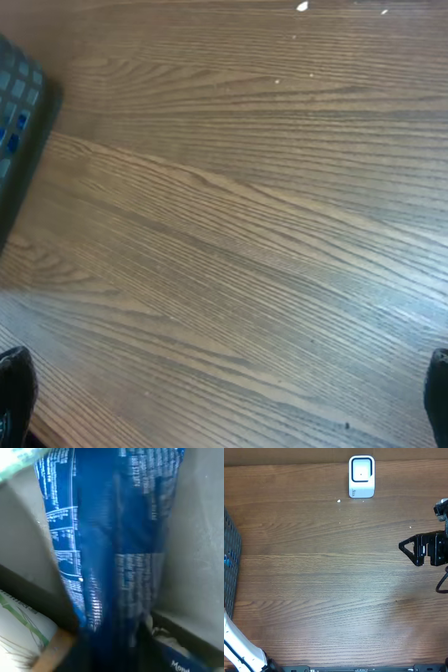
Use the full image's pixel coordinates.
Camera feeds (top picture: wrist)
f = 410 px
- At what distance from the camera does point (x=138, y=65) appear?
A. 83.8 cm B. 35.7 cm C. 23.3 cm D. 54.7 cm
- D.
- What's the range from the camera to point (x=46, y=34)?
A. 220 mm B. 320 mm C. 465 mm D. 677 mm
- D.
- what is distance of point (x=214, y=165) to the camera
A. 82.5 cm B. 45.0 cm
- B.
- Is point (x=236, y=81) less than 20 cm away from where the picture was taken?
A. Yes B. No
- B.
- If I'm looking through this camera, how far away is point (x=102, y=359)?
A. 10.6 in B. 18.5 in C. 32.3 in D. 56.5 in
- B.
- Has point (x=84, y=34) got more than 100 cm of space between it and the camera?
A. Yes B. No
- B.
